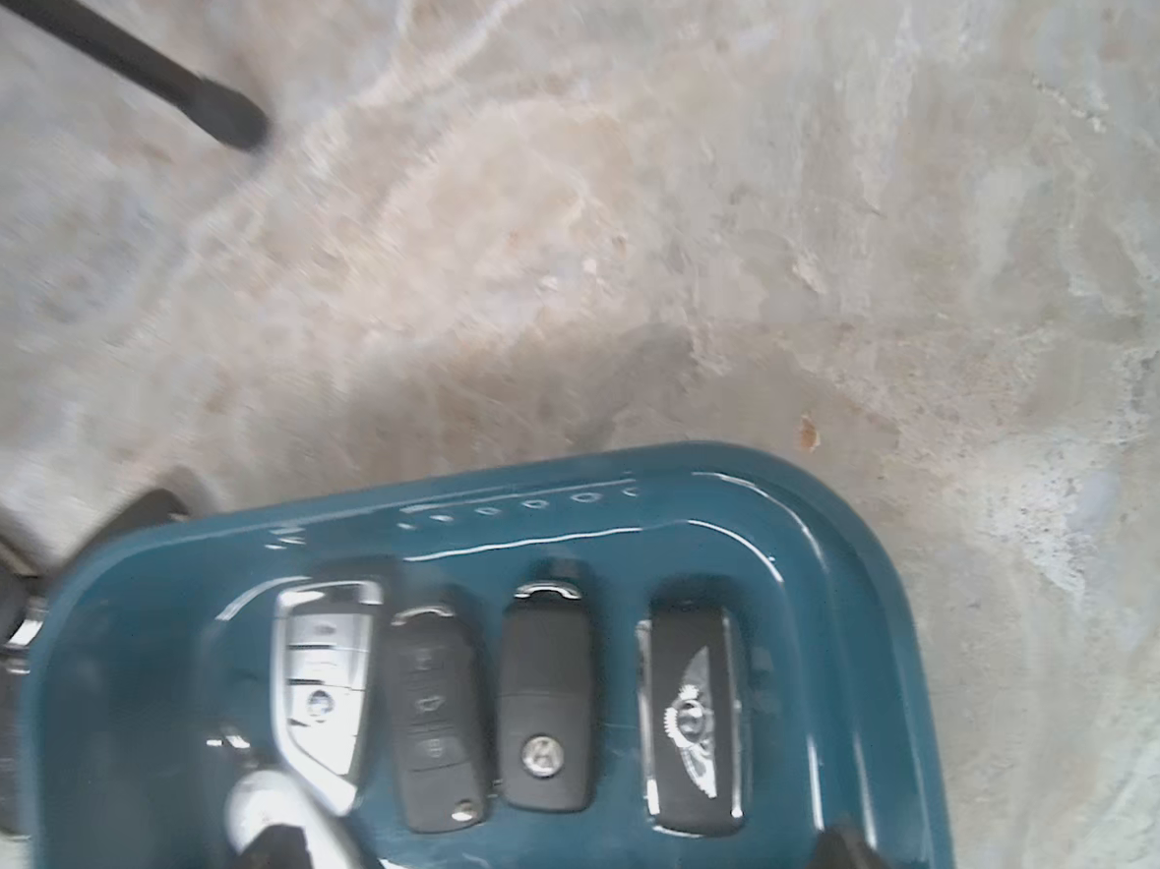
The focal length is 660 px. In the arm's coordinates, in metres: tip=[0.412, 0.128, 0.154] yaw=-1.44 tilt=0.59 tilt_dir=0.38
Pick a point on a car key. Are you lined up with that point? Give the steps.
Car key: pixel (544, 717)
Where the gripper would land: (627, 668)
Offset right in the picture ≈ -0.026 m
Offset up in the picture ≈ -0.013 m
Picture right, in the arm's axes = (cos(yaw), sin(yaw)) = (cos(-1.44), sin(-1.44)) = (0.130, -0.991)
Picture up, in the arm's axes = (-sin(yaw), cos(yaw)) = (0.991, 0.130)
Move = offset right * picture right + offset up * picture up = -0.026 * (0.130, -0.991) + (-0.013) * (0.991, 0.130) = (-0.016, 0.024) m
Goal = tip + move = (0.412, 0.128) + (-0.016, 0.024) = (0.396, 0.152) m
Distance to move = sqrt((-0.016)^2 + 0.024^2) = 0.029 m
Lined up (within 0.02 m)? 0.029 >= 0.02, so no
